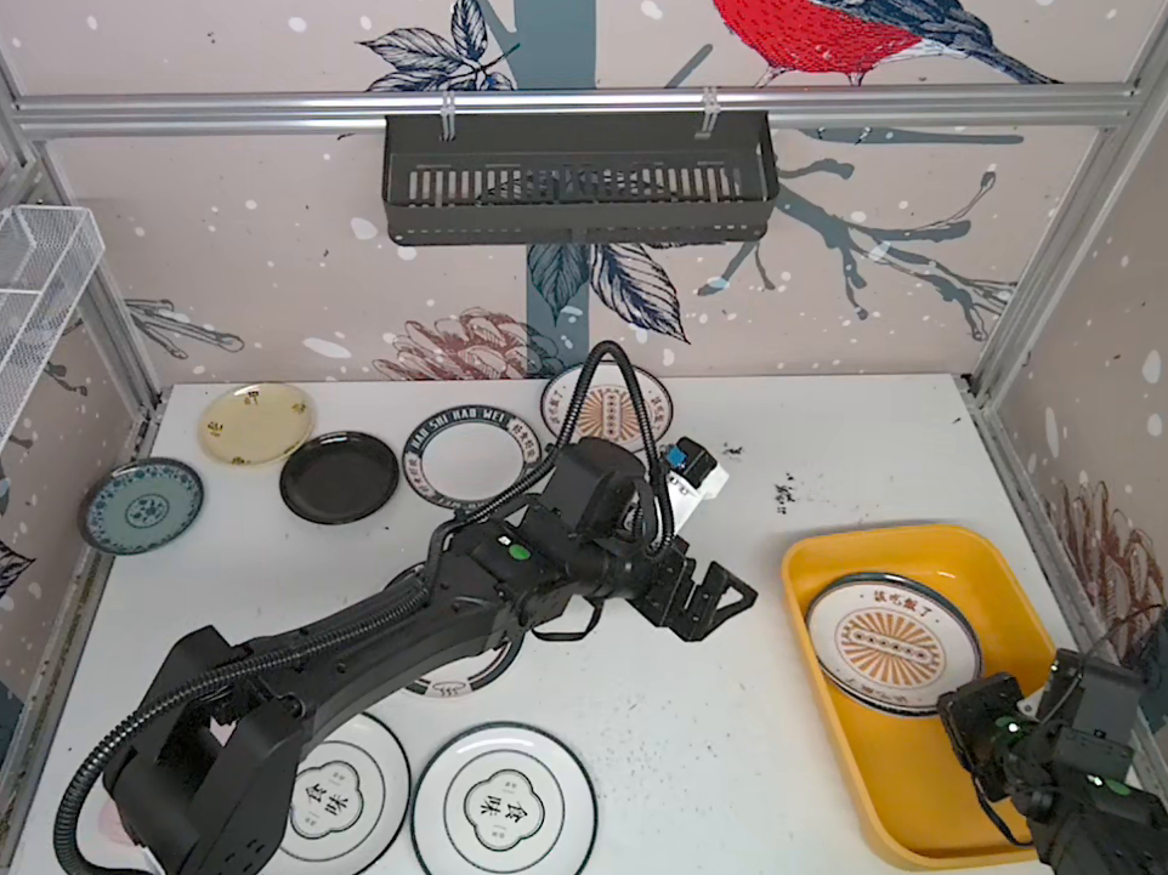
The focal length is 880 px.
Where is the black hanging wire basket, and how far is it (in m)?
(446, 180), 0.955 m
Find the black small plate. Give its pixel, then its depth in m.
(332, 477), 1.114 m
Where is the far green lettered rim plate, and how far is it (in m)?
(459, 456), 1.141 m
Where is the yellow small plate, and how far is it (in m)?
(244, 422), 1.186 m
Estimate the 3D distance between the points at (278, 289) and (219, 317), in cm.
9.9
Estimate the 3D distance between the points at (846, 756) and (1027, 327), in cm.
67.8
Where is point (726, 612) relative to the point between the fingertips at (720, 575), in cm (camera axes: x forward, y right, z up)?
-5.9, -0.8, -2.3
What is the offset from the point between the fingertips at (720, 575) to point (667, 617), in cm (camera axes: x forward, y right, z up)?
-8.8, -6.3, -2.2
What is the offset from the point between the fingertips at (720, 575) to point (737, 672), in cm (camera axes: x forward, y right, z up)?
15.1, 5.2, -12.4
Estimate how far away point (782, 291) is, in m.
1.16
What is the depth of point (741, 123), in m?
0.92
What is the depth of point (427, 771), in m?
0.87
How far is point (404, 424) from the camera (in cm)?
118.9
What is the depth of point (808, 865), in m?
0.83
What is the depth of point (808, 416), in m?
1.19
